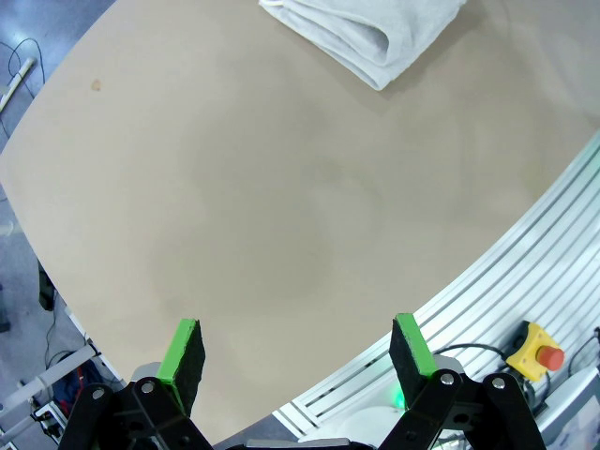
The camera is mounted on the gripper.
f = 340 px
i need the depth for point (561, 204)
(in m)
I'd say 0.463 m.
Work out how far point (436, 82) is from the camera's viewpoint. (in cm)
Its depth is about 34.5 cm.
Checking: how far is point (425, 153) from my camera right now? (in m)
Maybe 0.354 m.
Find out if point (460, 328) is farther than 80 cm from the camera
No
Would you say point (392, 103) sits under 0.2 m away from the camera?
No
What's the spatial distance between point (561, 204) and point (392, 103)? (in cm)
About 37.7 cm, straight-line.
